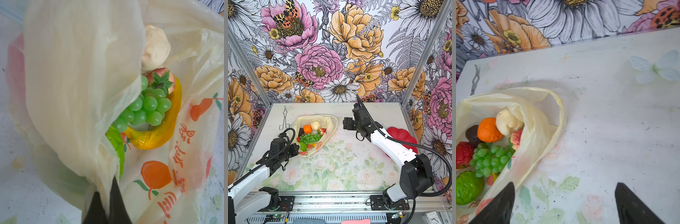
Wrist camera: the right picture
Q: To center the gripper on the red apple at x=460, y=155, go left or right?
A: Left, that's it.
Q: What's the forward offset of the red apple at x=460, y=155 from the fingertips along the tool axis? Use millimeters.
A: Approximately 214 mm.
